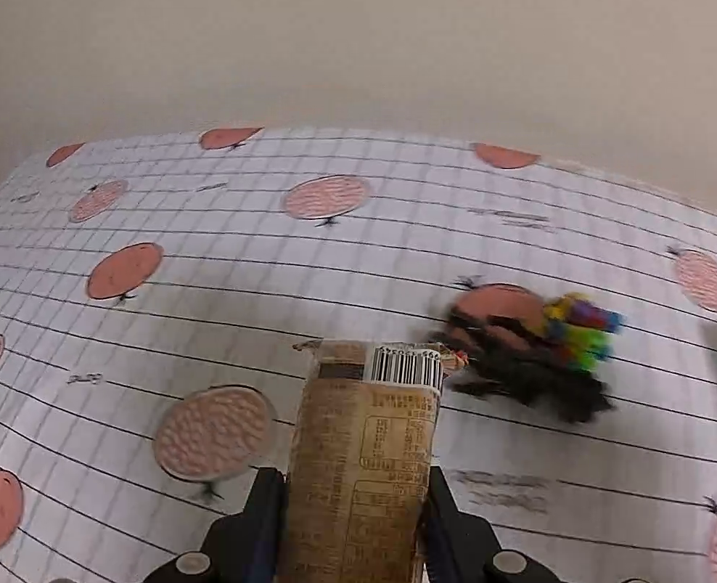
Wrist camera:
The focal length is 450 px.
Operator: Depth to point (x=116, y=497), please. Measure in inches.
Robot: About 8.1 inches.
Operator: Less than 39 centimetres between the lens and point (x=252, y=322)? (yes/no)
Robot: yes
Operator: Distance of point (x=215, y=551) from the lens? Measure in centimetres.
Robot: It's roughly 7.5 centimetres from the lens.
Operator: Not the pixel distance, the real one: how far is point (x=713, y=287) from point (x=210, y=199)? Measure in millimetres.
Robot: They're about 438 millimetres apart.
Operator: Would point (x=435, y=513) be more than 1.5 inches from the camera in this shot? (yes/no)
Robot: yes
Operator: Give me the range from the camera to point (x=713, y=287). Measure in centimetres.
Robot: The depth is 27.9 centimetres.
